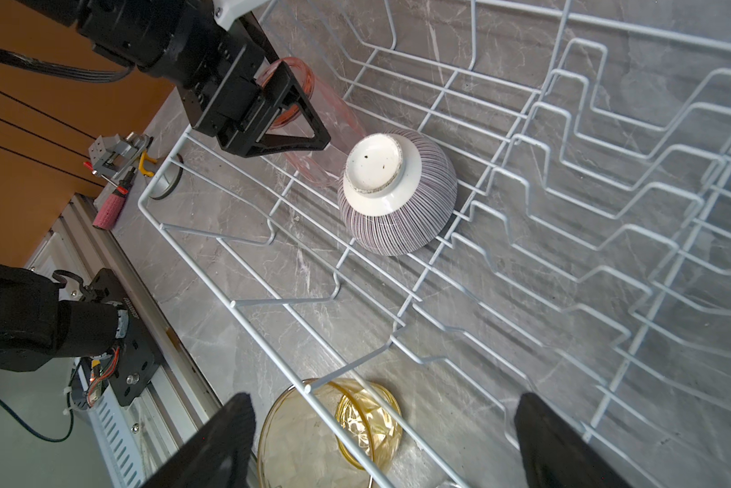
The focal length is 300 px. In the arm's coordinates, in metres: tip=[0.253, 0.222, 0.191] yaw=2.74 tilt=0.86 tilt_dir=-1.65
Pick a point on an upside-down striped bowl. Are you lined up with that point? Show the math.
Upside-down striped bowl: pixel (397, 194)
Spot straight below the gripper: (458, 372)
Gap right in the image ≈ -0.030 m
Gap up in the image ≈ 0.125 m
Image right, in the arm's axes = (cos(yaw), sin(yaw)) = (cos(2.74), sin(2.74)) = (-0.920, 0.391)
Image up, in the arm's axes = (-sin(yaw), cos(yaw)) = (-0.391, -0.920)
Move = gap right × image right + gap up × image up = -0.030 × (-0.920, 0.391) + 0.125 × (-0.391, -0.920) = (-0.021, -0.127) m
Goal = tip + move = (0.253, 0.222) + (-0.021, -0.127) = (0.232, 0.095) m
Distance to move = √((-0.021)² + (-0.127)²) = 0.129 m
Lined up (within 0.02 m)? 0.129 ≥ 0.02, so no
